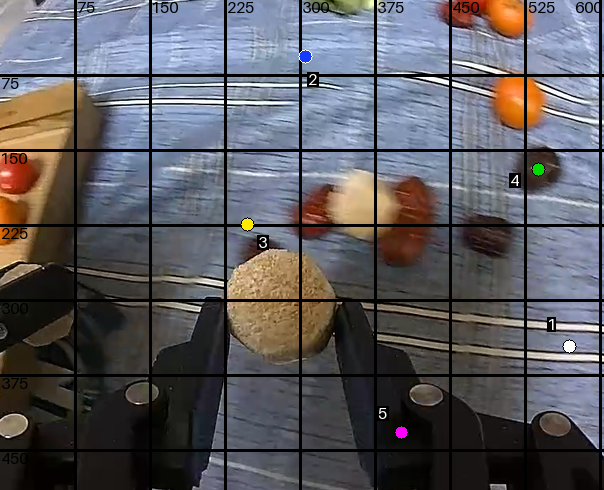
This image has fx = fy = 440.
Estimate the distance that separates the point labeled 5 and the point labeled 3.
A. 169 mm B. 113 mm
A
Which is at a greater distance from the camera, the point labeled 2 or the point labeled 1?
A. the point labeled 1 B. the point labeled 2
B
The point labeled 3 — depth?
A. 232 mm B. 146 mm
A
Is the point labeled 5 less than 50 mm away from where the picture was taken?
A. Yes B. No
B
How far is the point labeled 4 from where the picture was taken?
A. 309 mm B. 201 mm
B
